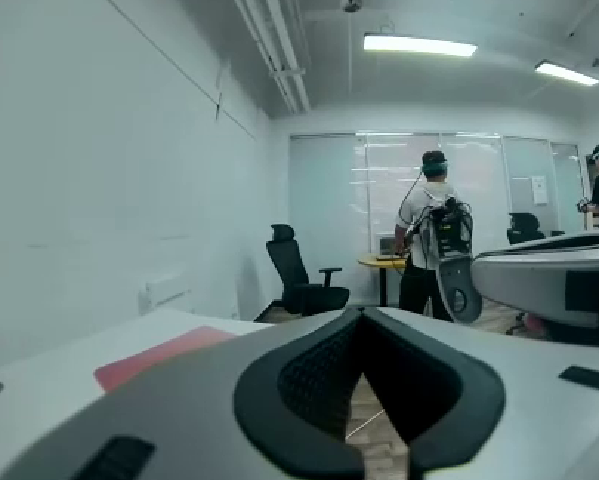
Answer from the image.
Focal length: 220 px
**What's nearer the camera in this picture, the point at 481,215 or the point at 232,260?
1: the point at 232,260
2: the point at 481,215**
1

**How far is the point at 481,215 away from the point at 298,280?
1: 3.73 m
2: 5.43 m
3: 7.92 m
4: 2.56 m**
4

**How far off is the point at 518,117 from whoever took this picture?
1: 2.04 m
2: 1.24 m**
1

**Which is at a greater distance from the camera, the point at 420,151 or the point at 298,280?
1: the point at 298,280
2: the point at 420,151**
2

